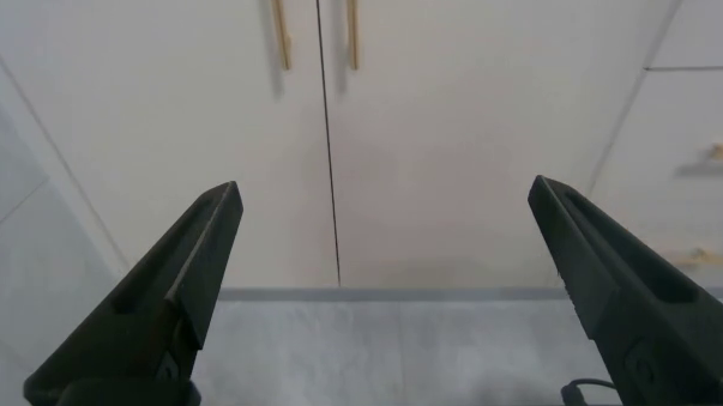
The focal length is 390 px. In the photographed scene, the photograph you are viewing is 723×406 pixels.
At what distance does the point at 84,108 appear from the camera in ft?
1.688

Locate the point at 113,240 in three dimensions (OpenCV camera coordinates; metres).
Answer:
(-0.442, 0.066, 0.678)

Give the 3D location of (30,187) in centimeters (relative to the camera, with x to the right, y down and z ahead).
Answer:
(-48.6, -2.3, 55.6)

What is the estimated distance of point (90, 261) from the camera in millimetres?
680

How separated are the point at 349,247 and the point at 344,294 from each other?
21.9cm

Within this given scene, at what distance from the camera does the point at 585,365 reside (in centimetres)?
78.0

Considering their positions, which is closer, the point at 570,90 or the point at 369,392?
the point at 570,90

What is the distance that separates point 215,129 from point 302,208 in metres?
0.188

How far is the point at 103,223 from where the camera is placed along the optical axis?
2.130ft

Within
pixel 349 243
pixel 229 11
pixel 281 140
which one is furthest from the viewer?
pixel 349 243

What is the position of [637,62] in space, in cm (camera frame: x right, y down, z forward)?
(35.5, -18.1, 49.3)

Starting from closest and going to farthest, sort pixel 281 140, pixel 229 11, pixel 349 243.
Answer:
pixel 229 11, pixel 281 140, pixel 349 243

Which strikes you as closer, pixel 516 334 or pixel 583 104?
pixel 583 104

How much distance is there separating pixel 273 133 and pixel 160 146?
0.169 meters

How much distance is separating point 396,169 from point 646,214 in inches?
18.31

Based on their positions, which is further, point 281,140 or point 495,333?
point 495,333

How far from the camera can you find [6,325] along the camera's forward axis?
512 mm

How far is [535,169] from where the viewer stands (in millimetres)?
600

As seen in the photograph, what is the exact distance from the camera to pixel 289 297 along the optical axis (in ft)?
2.918

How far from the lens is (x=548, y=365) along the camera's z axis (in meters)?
0.782

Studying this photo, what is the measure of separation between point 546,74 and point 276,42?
345 millimetres

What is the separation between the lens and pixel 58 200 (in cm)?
60.5

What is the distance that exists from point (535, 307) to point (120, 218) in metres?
0.865
